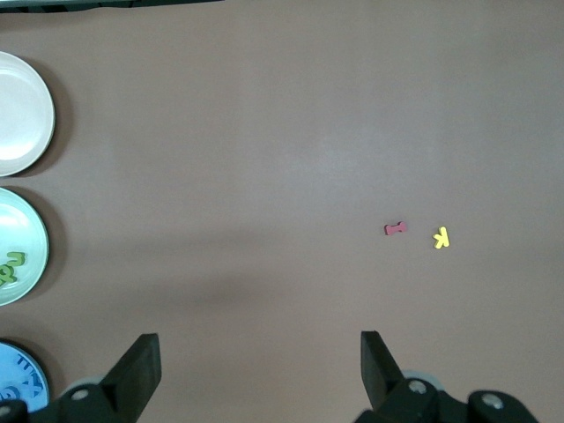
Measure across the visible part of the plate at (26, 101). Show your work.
True size: about 16.4 cm
Edge pixels: (27, 64), (27, 166)
Size in pixels = 166 - 64 = 102 px
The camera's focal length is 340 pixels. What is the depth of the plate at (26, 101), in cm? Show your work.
Depth = focal length * true size / size in pixels = 340 * 16.4 / 102 = 54.7 cm
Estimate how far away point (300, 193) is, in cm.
56.5
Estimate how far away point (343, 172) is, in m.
0.563
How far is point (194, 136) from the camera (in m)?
0.561
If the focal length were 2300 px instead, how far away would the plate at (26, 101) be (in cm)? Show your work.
Depth = focal length * true size / size in pixels = 2300 * 16.4 / 102 = 369.8 cm
